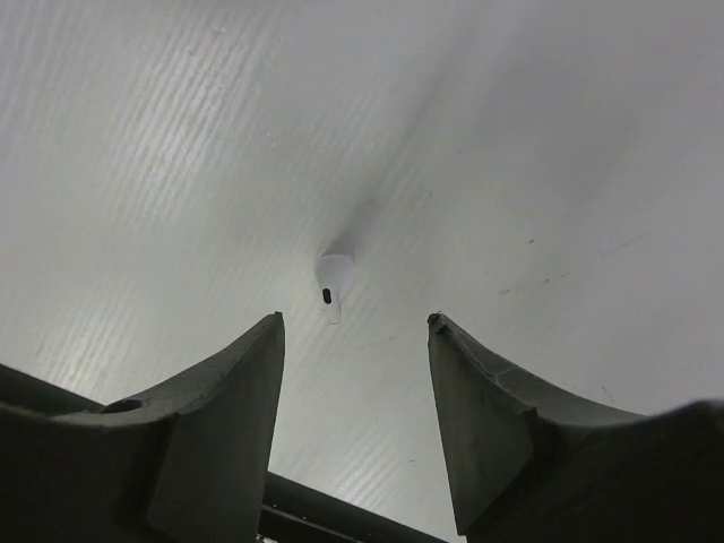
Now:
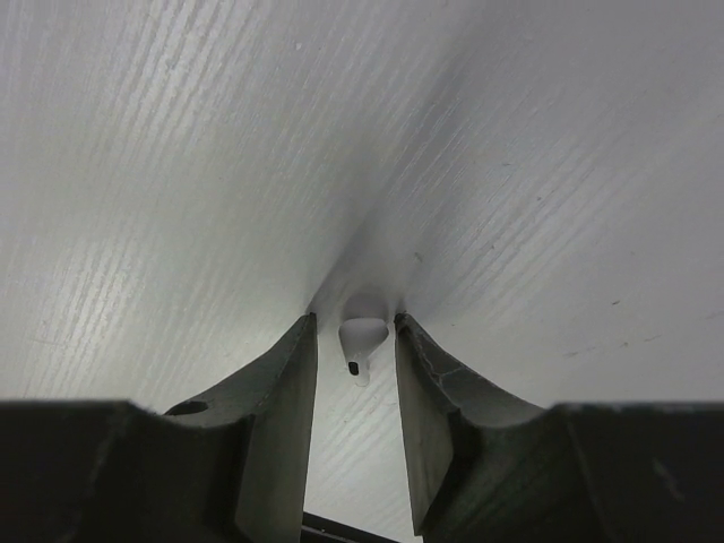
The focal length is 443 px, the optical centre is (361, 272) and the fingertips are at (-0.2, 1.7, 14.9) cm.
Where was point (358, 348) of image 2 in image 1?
[330, 280]
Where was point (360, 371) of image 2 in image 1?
[332, 299]
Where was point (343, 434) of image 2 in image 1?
[320, 382]
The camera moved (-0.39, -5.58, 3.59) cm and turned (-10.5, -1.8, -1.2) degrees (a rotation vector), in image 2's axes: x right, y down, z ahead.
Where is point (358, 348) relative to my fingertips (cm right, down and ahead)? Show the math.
Same point in image 1: (330, 280)
Lens distortion: small
With the camera's turn undone = (330, 280) rotated by (10.5, 1.8, 1.2) degrees = (344, 198)
Shift in y = 198 − 348 = -150 px
Pixels from centre = 198 − 272 = -74 px
Depth = (focal length × move down − pixels from centre × move ahead) ÷ shift = (443 × (-5.58) − (-74) × 3.59) ÷ (-150) = (-2471.94 − (-265.66)) ÷ (-150) = -2206.28 ÷ (-150) = 14.7 cm
Right of the camera = (x − centre x) × depth ÷ focal length = (358 − 361) × 14.7 ÷ 443 = -0.1 cm
Down from the camera = (y − centre y) × depth ÷ focal length = (348 − 272) × 14.7 ÷ 443 = 2.5 cm
From the fingertips = (right, down, depth) − fingertips = (-0.1, 2.5, 14.7) − (-0.2, 1.7, 14.9) = (0.1, 0.8, -0.2) cm
Between the fingers? yes
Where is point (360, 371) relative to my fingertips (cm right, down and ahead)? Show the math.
Same point in image 1: (332, 299)
Lens distortion: small
With the camera's turn undone = (332, 299) rotated by (10.5, 1.8, 1.2) degrees = (346, 217)
Shift in y = 217 − 371 = -154 px
Pixels from centre = 217 − 272 = -55 px
Depth = (focal length × move down − pixels from centre × move ahead) ÷ shift = (443 × (-5.58) − (-55) × 3.59) ÷ (-154) = (-2471.94 − (-197.45)) ÷ (-154) = -2274.49 ÷ (-154) = 14.8 cm
Right of the camera = (x − centre x) × depth ÷ focal length = (360 − 361) × 14.8 ÷ 443 = 0.0 cm
Down from the camera = (y − centre y) × depth ÷ focal length = (371 − 272) × 14.8 ÷ 443 = 3.3 cm
From the fingertips = (right, down, depth) − fingertips = (0.0, 3.3, 14.8) − (-0.2, 1.7, 14.9) = (0.2, 1.6, -0.1) cm
Between the fingers? yes
